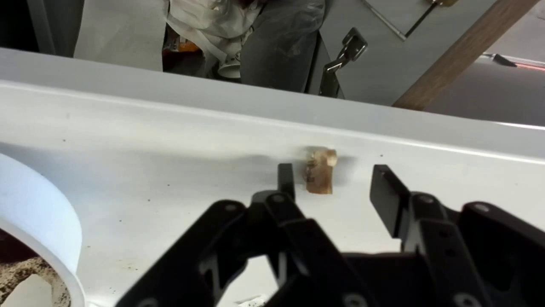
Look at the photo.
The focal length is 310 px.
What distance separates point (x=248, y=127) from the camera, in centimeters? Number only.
16.8
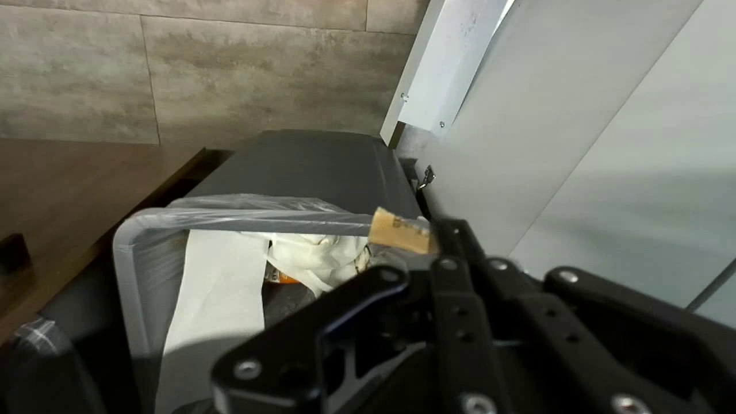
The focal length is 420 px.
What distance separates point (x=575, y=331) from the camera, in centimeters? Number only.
9.0
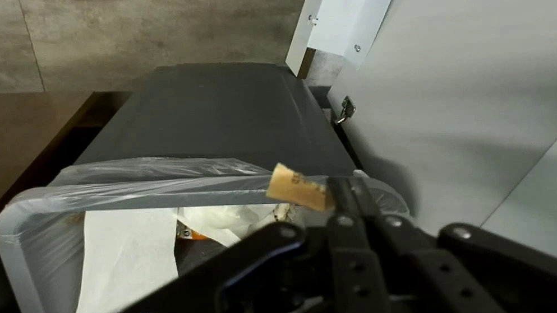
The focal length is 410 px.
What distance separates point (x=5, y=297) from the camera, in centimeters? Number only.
47.0
